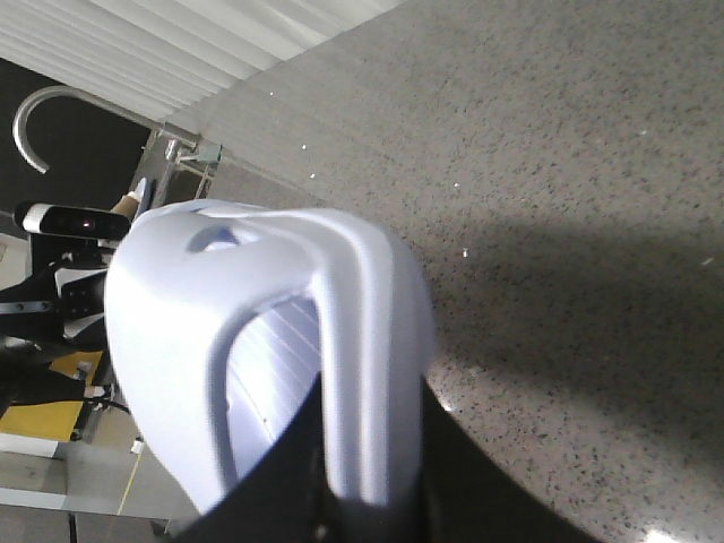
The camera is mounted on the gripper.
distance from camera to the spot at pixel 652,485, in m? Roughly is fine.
The depth is 0.27 metres.
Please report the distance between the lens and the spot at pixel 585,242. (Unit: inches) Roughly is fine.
Close to 14 inches.
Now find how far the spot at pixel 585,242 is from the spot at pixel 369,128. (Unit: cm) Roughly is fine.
36 centimetres
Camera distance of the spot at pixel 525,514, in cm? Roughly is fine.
It's about 6 centimetres away.
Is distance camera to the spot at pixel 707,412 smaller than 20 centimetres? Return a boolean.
false
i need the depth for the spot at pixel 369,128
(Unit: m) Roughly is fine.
It's 0.65 metres away.
